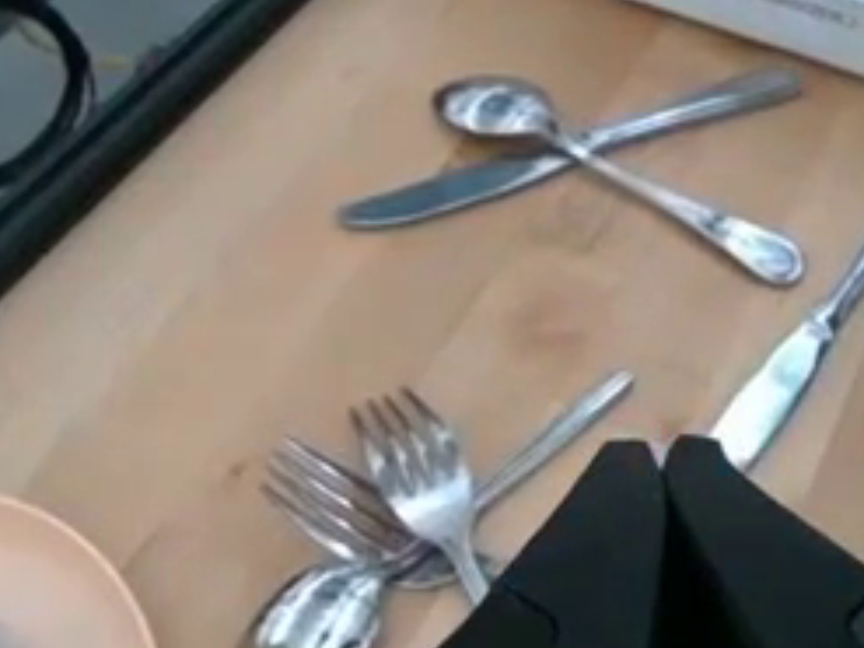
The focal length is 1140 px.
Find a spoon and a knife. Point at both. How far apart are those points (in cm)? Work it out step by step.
Spoon: at (498, 106), depth ≈ 48.9 cm
Knife: at (466, 187), depth ≈ 46.5 cm
Difference across the image ≈ 3.9 cm
Depth difference = 48.9 - 46.5 = 2.4 cm
Total distance = sqrt(difference across the image^2 + depth difference^2) = sqrt(3.9^2 + 2.4^2) = 4.6 cm
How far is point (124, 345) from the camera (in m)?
0.416
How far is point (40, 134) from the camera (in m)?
1.654
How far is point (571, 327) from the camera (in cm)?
42.3
